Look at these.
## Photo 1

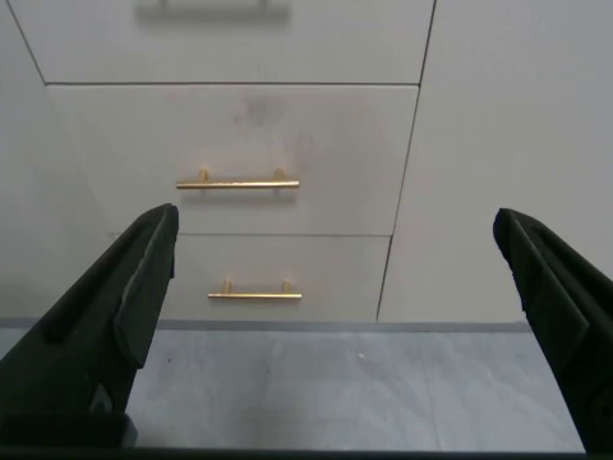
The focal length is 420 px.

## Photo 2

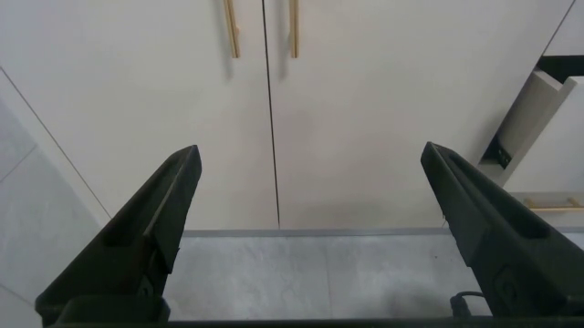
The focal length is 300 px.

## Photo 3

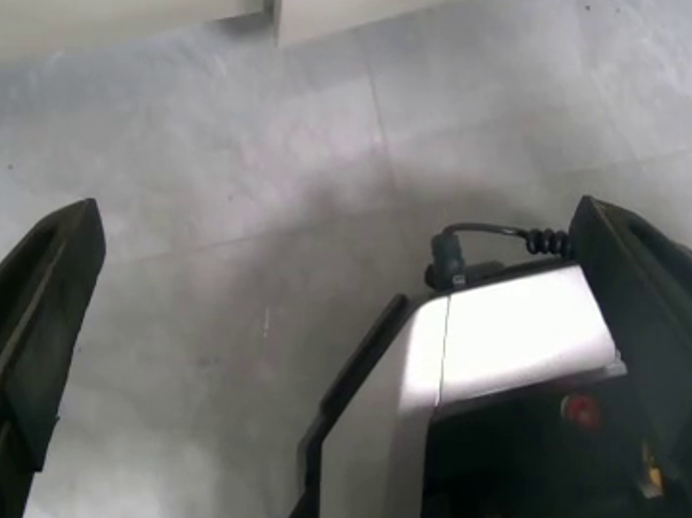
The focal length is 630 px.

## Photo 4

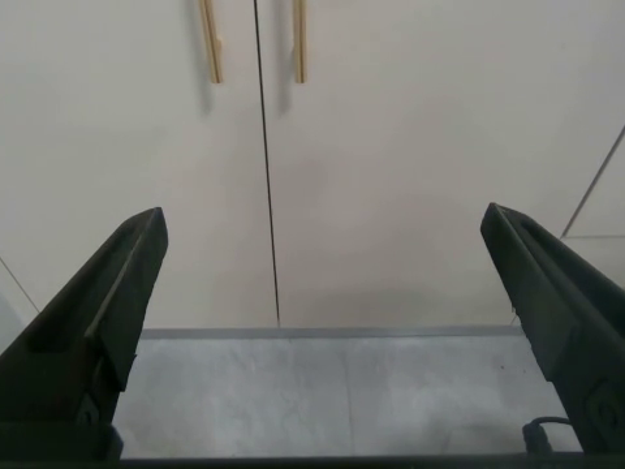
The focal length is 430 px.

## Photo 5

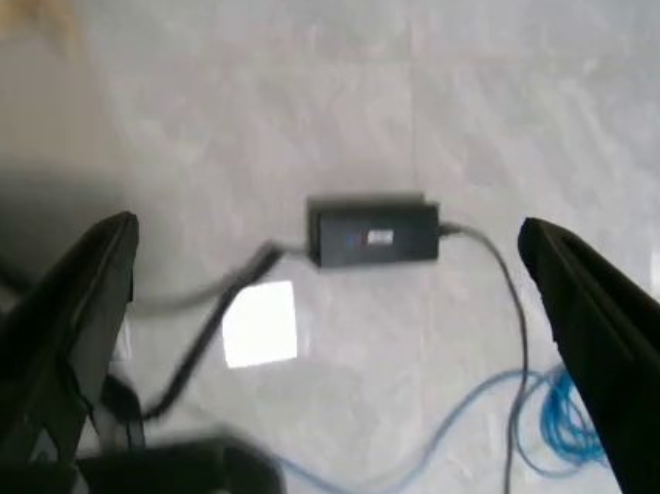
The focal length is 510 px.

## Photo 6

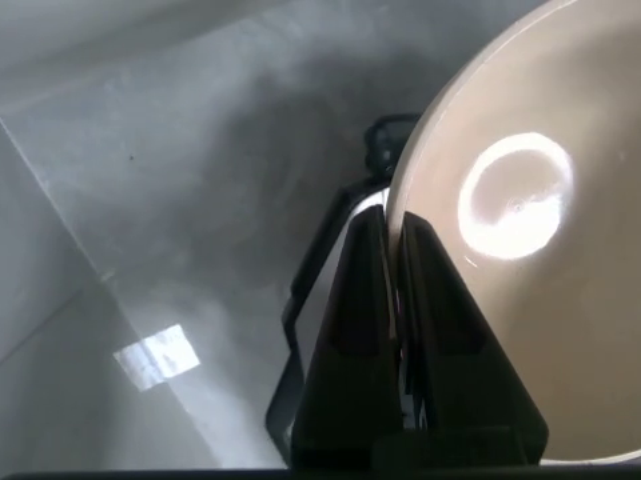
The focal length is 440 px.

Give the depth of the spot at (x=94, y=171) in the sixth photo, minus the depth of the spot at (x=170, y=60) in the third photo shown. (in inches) -5.5 inches.
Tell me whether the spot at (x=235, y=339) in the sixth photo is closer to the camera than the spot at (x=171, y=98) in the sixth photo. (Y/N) N.
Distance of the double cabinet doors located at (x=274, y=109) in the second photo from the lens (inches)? 19.3 inches.
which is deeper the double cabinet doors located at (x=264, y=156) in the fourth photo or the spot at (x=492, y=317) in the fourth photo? The spot at (x=492, y=317) in the fourth photo.
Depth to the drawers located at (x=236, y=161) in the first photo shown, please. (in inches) 20.6 inches.
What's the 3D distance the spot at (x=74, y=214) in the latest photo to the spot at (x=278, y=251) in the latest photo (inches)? 10.7 inches.
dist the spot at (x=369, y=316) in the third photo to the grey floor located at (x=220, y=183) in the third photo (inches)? 9.4 inches.
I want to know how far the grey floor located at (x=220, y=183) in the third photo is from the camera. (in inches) 29.3 inches.
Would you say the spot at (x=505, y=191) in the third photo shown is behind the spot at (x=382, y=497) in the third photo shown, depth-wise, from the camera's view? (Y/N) Y.
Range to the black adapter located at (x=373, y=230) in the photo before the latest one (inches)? 31.6 inches.
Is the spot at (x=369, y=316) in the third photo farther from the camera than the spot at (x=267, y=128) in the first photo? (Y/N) Y.
